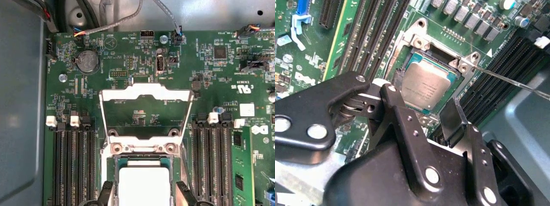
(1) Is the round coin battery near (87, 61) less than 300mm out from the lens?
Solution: yes
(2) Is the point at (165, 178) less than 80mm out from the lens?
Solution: no
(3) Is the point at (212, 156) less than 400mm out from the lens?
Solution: yes
